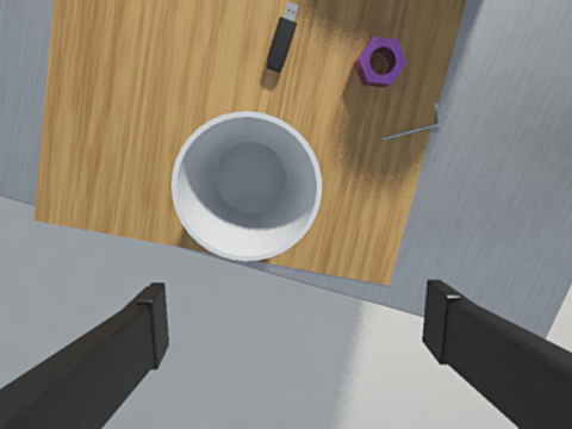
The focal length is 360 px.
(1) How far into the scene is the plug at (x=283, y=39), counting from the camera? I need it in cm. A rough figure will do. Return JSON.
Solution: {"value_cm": 27}
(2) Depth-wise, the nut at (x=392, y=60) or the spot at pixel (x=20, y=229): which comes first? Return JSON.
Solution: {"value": "nut at (x=392, y=60)"}
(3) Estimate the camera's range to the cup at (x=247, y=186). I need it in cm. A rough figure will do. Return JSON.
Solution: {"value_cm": 30}
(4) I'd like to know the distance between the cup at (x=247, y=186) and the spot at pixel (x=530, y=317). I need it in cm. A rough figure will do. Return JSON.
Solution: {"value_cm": 29}
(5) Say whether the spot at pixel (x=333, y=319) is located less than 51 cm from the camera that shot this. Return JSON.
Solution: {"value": false}
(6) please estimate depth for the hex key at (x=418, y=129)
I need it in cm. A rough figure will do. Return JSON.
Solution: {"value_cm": 30}
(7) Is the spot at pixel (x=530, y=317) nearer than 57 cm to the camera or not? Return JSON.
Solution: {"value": true}
